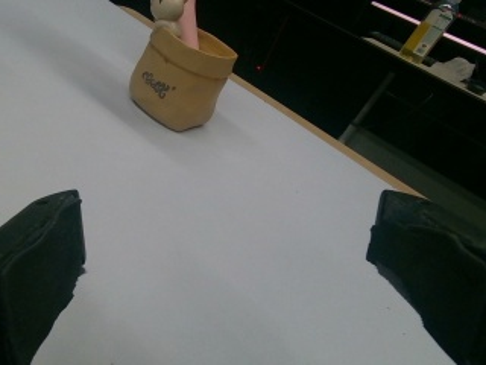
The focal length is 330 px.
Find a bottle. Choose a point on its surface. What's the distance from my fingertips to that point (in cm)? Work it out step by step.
Where the fingertips would meet: pixel (225, 201), depth ≈ 11.2 cm
Bottle: pixel (427, 29), depth ≈ 108.5 cm
Ahead = object depth − fingertip depth = 108.5 − 11.2 = 97.3 cm
Right of the fingertips ≈ 74.5 cm
Down from the fingertips ≈ -51.2 cm
Straight-line distance = √(ahead² + right² + down²) = √(97.3² + 74.5² + (-51.2)²) = 132.8 cm
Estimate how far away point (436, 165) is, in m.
1.517
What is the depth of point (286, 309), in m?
0.192
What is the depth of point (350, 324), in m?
0.200
